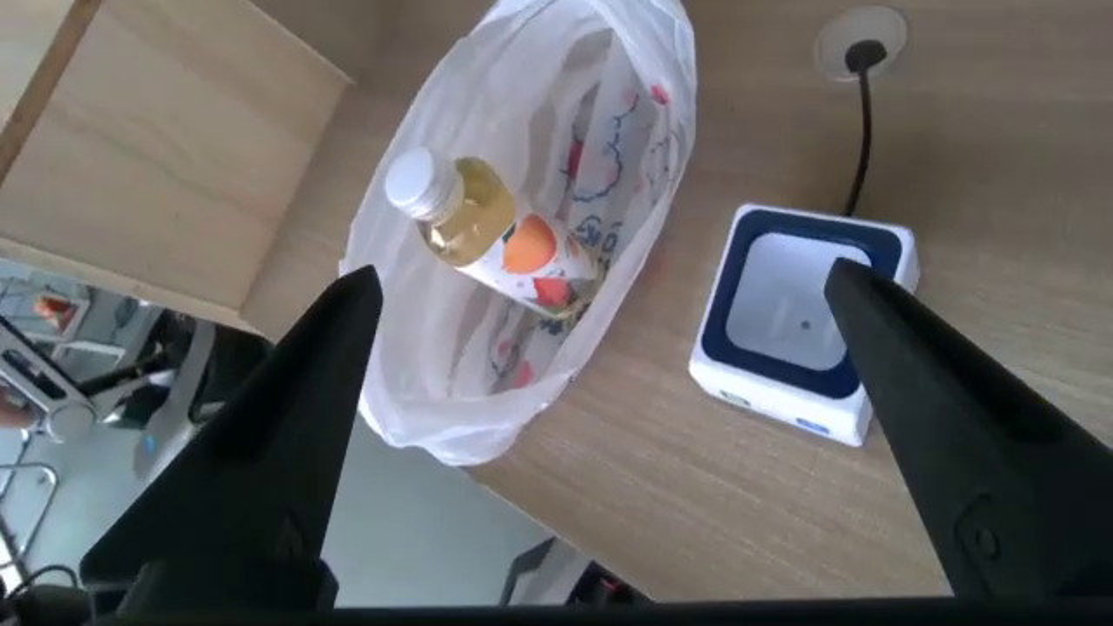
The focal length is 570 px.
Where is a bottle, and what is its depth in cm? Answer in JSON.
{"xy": [499, 242], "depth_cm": 34.4}
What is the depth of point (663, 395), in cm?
39.1
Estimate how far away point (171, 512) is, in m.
0.066
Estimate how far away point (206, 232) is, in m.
0.649
